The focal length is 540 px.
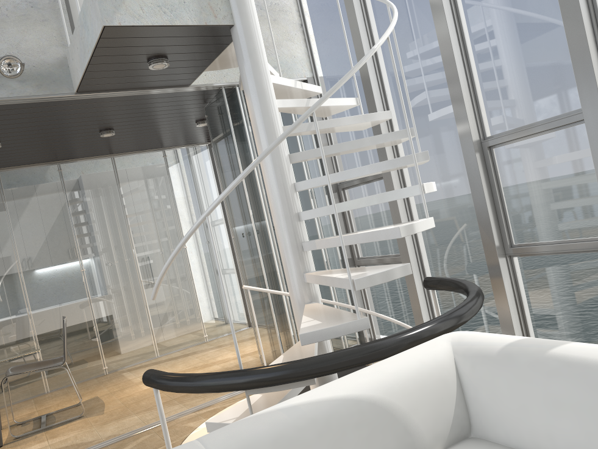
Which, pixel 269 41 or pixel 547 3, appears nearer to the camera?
pixel 547 3

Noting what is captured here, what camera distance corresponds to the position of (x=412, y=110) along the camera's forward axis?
4.33 metres

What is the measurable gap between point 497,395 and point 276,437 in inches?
33.7

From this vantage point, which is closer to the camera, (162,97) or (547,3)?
(547,3)

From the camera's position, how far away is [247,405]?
303 cm

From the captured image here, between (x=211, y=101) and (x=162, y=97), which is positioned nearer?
(x=162, y=97)

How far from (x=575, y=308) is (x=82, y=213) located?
5.60m

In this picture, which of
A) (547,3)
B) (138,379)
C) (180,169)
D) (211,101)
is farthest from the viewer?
(180,169)

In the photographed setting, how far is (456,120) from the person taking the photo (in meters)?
3.82

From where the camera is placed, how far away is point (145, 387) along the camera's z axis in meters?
5.65

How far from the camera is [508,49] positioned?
11.5ft

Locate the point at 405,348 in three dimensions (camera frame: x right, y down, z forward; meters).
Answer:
(0.52, 0.60, 2.62)

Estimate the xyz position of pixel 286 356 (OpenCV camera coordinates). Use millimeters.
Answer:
(-74, 759, 3111)

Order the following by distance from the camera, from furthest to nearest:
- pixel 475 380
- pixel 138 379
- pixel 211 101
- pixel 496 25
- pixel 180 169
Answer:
1. pixel 180 169
2. pixel 138 379
3. pixel 211 101
4. pixel 496 25
5. pixel 475 380

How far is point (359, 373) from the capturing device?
2104 millimetres

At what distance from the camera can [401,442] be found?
1.97 m

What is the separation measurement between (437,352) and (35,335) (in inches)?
222

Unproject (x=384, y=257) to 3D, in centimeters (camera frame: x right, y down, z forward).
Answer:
(79, 31, 498)

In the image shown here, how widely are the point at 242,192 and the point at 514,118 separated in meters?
2.45

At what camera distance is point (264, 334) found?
5242mm

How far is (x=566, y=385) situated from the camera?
179 centimetres

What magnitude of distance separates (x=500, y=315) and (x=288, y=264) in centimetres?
157

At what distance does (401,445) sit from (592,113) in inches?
85.0
